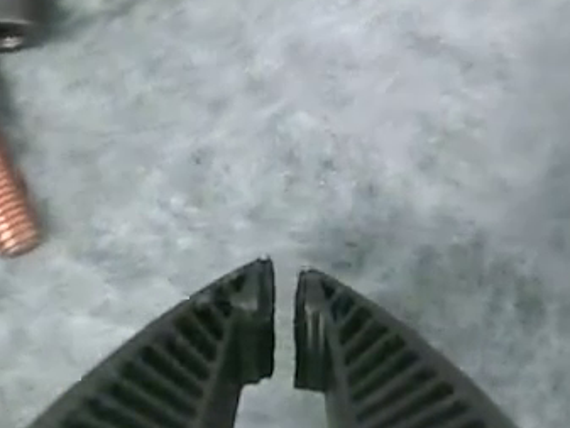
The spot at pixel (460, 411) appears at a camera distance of 9.5 cm.
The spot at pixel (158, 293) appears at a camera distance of 15.8 cm.
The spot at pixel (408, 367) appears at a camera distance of 10.5 cm.
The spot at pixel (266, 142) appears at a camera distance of 16.3 cm.
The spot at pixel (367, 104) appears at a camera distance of 16.5 cm.
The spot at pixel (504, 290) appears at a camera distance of 15.8 cm.
